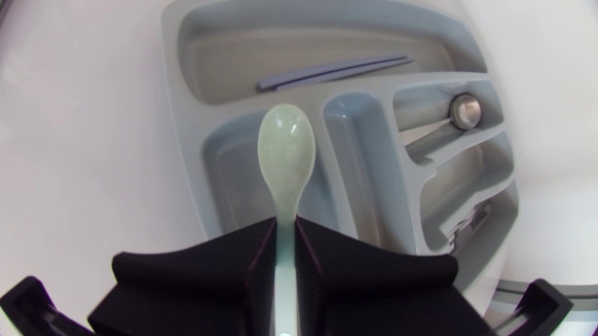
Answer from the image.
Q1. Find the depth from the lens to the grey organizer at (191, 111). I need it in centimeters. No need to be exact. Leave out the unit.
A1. 11

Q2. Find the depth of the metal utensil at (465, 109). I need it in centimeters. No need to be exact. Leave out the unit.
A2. 23

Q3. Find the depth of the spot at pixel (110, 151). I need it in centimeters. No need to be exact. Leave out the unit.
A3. 11

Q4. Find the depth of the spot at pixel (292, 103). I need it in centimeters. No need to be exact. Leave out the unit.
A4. 12

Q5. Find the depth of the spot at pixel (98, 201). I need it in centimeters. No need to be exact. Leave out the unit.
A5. 11

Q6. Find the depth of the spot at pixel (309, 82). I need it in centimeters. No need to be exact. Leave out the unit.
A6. 17

